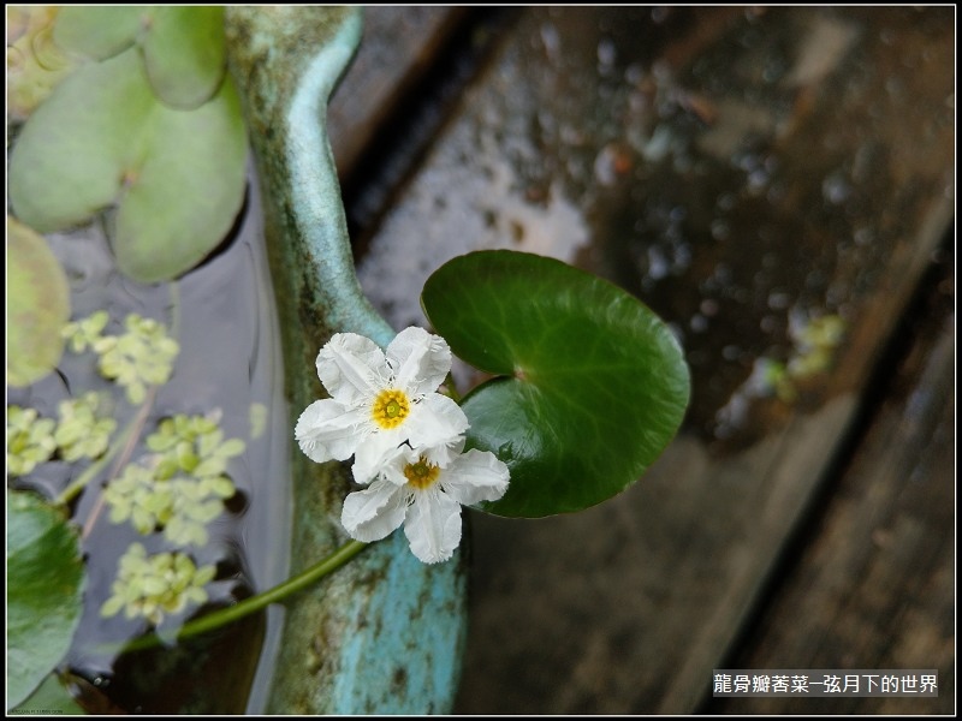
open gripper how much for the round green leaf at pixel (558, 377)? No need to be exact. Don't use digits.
Two centimetres.
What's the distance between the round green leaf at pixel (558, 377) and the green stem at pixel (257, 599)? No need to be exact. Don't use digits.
Three centimetres.
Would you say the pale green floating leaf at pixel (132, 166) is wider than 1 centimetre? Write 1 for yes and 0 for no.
1
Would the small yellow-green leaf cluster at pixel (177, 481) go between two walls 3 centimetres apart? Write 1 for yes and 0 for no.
1
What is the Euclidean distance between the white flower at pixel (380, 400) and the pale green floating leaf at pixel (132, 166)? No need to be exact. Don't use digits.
Four centimetres.
